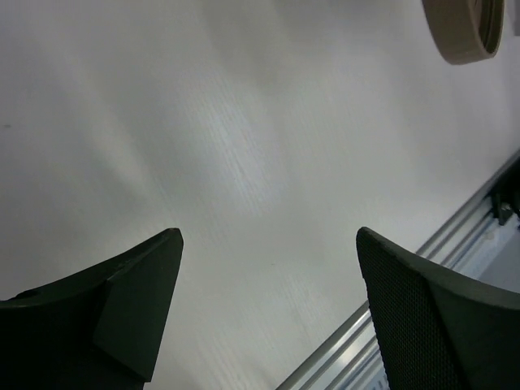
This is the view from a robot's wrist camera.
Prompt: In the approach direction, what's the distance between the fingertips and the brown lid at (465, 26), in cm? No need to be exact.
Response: Around 9 centimetres

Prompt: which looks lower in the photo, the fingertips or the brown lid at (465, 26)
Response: The fingertips

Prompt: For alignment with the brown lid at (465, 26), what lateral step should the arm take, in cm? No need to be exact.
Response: 10 centimetres to the right

